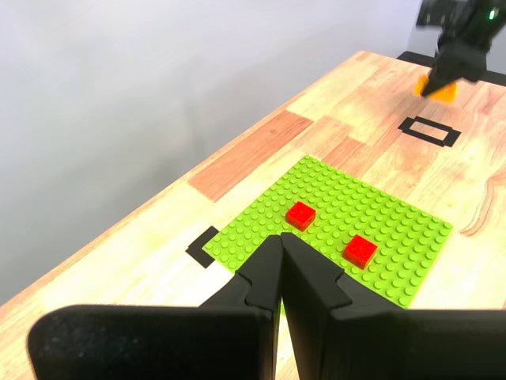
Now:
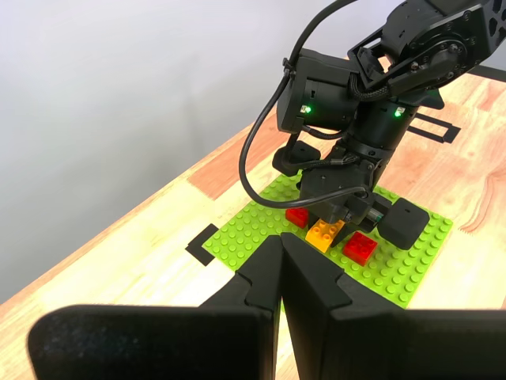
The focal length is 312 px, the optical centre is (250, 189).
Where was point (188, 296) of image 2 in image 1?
[188, 297]
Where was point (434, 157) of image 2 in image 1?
[434, 160]
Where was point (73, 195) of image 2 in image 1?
[73, 197]
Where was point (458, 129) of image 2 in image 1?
[459, 133]
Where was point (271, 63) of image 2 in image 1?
[272, 66]
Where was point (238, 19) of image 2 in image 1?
[239, 22]
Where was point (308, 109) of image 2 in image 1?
moved
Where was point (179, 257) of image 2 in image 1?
[179, 259]
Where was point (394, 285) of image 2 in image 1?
[394, 288]
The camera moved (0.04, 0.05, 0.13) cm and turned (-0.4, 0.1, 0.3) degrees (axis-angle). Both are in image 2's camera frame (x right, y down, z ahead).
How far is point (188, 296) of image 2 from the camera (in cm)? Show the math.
In image 1: (188, 297)
Lens distortion: small
Without the rotation = (188, 297) rotated by (0.4, -0.1, -0.3) degrees = (188, 295)
Disparity in y = 295 − 296 = -1 px, too small to triangulate
Depth by eye ≈ 39.7 cm
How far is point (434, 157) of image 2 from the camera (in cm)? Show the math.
In image 1: (434, 160)
Lens distortion: small
Without the rotation = (434, 160) rotated by (0.4, -0.1, -0.3) degrees = (433, 157)
Disparity in x = 433 − 434 = -1 px, too small to triangulate
Depth by eye ≈ 53.5 cm
